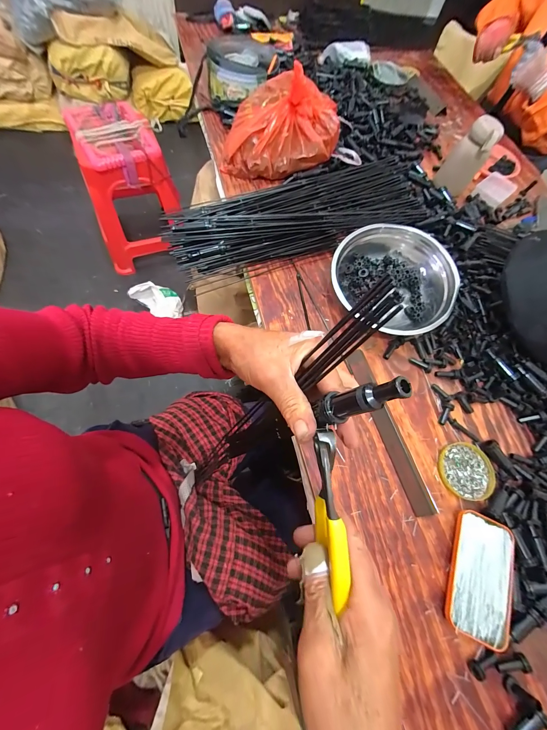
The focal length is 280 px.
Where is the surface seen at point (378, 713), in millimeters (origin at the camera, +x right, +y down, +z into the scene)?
(57, 188, 151)

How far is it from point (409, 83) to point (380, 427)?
1.147 metres

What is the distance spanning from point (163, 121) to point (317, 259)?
2.085m

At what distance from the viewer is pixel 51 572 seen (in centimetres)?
18.4

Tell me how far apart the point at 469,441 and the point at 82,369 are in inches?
22.33

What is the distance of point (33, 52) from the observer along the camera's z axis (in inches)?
58.36

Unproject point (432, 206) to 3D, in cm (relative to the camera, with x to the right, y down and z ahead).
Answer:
(36.7, -36.5, 64.3)

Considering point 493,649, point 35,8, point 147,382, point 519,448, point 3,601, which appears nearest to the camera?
point 3,601

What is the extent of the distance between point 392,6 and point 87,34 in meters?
1.554

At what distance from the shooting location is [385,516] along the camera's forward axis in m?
0.406

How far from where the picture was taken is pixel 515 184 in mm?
757

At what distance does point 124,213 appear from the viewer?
1.601m

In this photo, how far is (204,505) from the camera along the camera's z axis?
499mm

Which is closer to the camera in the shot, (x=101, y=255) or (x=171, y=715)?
(x=171, y=715)

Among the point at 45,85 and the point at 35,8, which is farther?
the point at 45,85

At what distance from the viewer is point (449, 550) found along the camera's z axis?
39.6 cm

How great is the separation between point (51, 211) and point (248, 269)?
1.601 m

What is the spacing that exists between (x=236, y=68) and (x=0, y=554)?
1.042 m

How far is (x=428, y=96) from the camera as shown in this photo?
91.7cm

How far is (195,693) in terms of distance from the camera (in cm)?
55.3

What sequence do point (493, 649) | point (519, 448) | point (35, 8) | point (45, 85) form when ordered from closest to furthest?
1. point (493, 649)
2. point (519, 448)
3. point (35, 8)
4. point (45, 85)

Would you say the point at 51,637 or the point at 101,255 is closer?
the point at 51,637

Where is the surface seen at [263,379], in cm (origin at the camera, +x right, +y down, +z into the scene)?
(-0.8, 1.2, 22.7)
